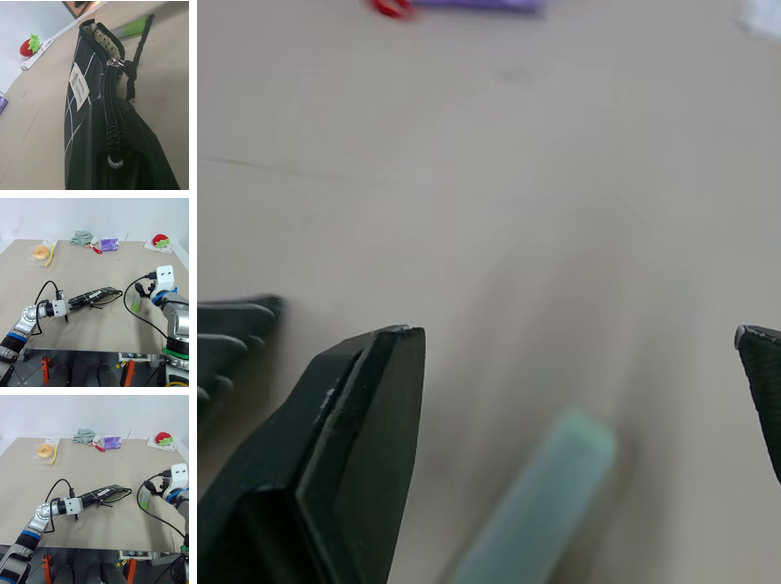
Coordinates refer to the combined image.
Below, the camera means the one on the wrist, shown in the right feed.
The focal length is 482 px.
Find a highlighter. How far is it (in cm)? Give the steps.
Position in the image: (542, 512)
Edges: (506, 490), (572, 536)
Span in the image = √((572 − 506)² + (536 − 490)²) = 80 px
Actual span ≈ 2.6 cm
Distance = focal length × actual span ÷ span in the image = 482 × 2.6 ÷ 80 = 15.7 cm
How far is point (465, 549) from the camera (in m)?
0.156
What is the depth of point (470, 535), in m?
0.158
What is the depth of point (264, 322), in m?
0.190
